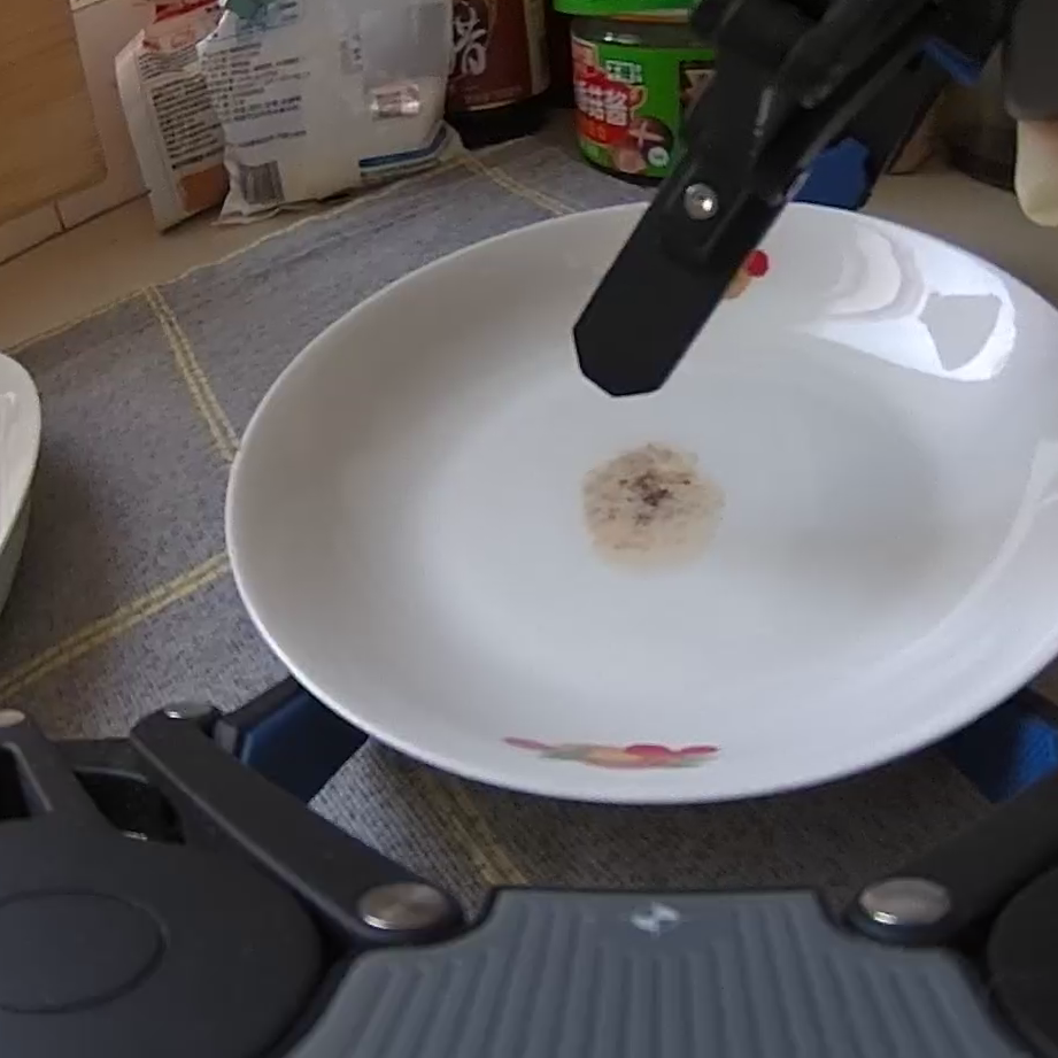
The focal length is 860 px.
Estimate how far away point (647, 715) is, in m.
0.137
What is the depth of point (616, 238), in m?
0.219
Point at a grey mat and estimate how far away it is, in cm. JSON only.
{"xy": [123, 426], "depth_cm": 22.0}
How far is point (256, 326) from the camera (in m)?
0.256
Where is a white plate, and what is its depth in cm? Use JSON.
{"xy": [834, 551], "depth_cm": 16.7}
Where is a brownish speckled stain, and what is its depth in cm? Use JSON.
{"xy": [651, 501], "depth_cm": 17.9}
